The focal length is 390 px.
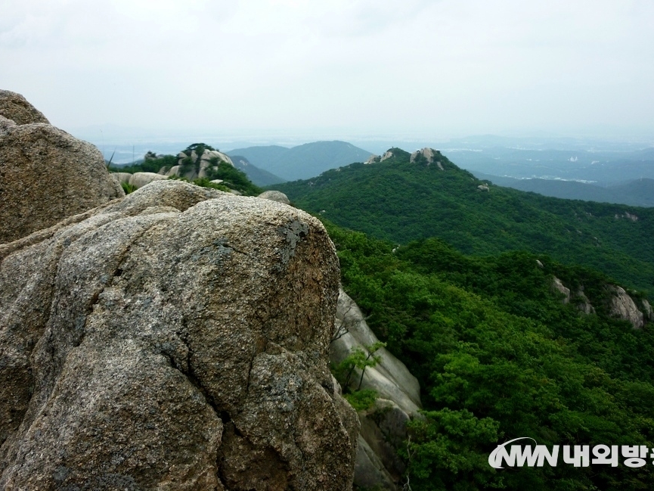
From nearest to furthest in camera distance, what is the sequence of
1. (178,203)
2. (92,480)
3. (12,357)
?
(92,480) < (12,357) < (178,203)

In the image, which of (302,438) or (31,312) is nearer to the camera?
(302,438)

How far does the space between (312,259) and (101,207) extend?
599 centimetres

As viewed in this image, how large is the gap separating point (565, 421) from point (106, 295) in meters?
15.1

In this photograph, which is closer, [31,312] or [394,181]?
[31,312]

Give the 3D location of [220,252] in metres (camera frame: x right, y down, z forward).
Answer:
(-1.63, 0.10, 6.06)

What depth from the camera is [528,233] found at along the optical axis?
6120cm

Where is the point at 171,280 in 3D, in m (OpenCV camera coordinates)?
(-2.37, 0.53, 6.05)

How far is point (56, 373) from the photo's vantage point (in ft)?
20.7

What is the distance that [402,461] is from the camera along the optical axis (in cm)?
1233

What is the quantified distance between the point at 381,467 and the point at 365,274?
1193 cm

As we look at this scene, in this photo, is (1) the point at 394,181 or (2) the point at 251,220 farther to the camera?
(1) the point at 394,181

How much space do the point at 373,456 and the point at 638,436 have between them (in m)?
10.4

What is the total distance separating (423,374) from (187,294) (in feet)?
46.9

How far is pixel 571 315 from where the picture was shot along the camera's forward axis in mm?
31255

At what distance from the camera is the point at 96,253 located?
666 cm

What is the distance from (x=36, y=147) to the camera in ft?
35.3

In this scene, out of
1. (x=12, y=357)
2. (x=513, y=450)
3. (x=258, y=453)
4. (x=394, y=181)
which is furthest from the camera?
(x=394, y=181)

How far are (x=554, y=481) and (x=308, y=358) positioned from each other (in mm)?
10656

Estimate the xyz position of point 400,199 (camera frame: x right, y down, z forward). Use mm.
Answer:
(13336, -8350, 70246)

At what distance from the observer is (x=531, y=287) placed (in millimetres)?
32876

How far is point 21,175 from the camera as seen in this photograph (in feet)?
34.6

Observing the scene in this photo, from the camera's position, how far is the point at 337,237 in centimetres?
2682
